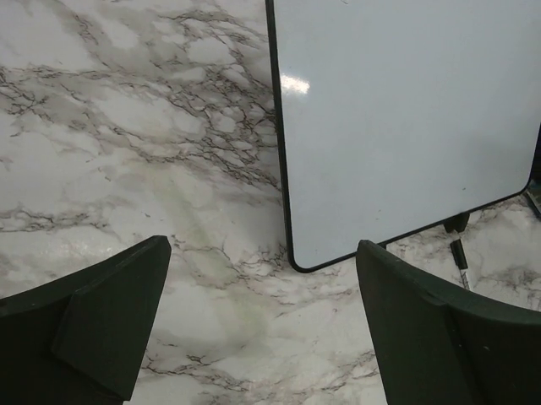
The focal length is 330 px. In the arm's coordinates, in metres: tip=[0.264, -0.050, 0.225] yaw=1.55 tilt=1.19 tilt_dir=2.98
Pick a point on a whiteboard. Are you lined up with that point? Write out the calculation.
Whiteboard: at (408, 100)
Spot straight below the gripper: (196, 280)
Offset right in the image ≈ 0.193 m
Offset up in the image ≈ 0.183 m
Image right, in the arm's axes = (cos(yaw), sin(yaw)) = (cos(1.55), sin(1.55)) = (0.021, 1.000)
Image up, in the arm's axes = (-sin(yaw), cos(yaw)) = (-1.000, 0.021)
Move = offset right × image right + offset up × image up = 0.193 × (0.021, 1.000) + 0.183 × (-1.000, 0.021) = (-0.179, 0.197) m
Target = tip + move = (0.264, -0.050) + (-0.179, 0.197) = (0.085, 0.147) m
Length of the move = √((-0.179)² + 0.197²) = 0.266 m
Lined up (within 0.02 m)? 0.266 ≥ 0.02, so no
